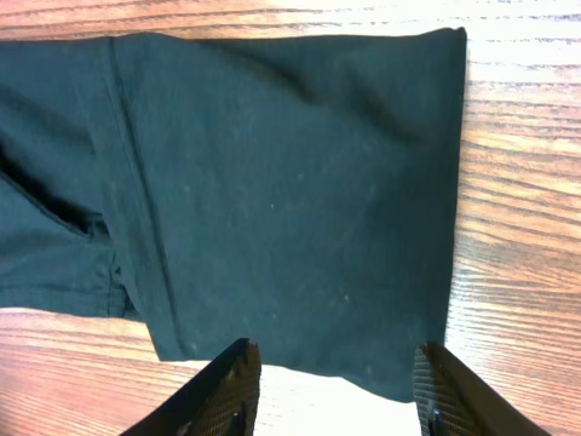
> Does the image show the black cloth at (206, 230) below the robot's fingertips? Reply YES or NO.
NO.
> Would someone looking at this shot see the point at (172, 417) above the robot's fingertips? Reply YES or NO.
NO.
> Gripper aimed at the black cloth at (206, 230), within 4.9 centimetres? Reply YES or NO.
NO
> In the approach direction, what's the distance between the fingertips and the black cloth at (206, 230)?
Looks like 114 millimetres.
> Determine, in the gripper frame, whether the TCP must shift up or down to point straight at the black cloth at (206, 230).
It's down.
